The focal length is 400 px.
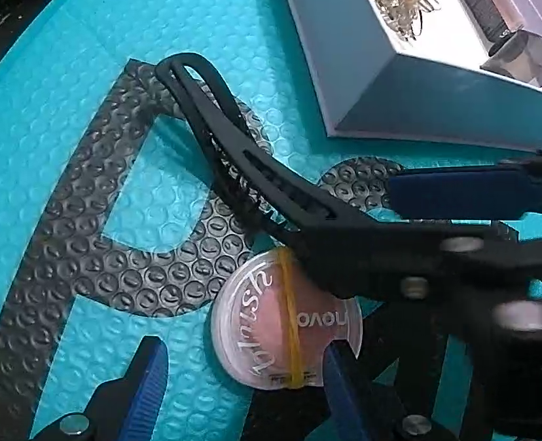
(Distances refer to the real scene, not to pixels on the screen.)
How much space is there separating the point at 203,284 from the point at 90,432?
77 mm

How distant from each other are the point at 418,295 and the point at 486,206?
6.3 centimetres

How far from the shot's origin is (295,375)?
0.435 ft

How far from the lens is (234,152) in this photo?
147mm

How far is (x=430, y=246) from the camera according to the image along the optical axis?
84 millimetres

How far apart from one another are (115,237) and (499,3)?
11.55 inches

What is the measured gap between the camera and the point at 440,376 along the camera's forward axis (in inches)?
6.24

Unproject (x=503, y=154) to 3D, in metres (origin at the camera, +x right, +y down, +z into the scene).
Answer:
(0.144, -0.042, 0.217)

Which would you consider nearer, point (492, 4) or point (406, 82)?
point (406, 82)

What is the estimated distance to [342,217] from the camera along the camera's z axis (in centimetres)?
12.6

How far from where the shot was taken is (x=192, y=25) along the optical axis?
181 mm

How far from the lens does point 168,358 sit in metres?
0.130

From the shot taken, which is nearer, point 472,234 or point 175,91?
point 472,234

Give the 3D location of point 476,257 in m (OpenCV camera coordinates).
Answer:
(0.038, 0.006, 0.067)

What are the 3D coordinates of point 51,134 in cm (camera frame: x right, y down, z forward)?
(-8.9, -3.7, 14.4)

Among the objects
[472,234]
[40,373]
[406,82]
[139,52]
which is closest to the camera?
[472,234]

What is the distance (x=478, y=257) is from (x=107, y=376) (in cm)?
11.8

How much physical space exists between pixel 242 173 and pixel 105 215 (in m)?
0.053

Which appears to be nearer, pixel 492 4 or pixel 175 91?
pixel 175 91

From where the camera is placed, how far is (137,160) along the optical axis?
15.1 cm

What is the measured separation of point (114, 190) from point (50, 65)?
74 mm

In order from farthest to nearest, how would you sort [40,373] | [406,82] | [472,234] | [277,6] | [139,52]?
[277,6] > [139,52] > [406,82] > [40,373] > [472,234]

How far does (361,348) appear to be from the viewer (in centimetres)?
15.3
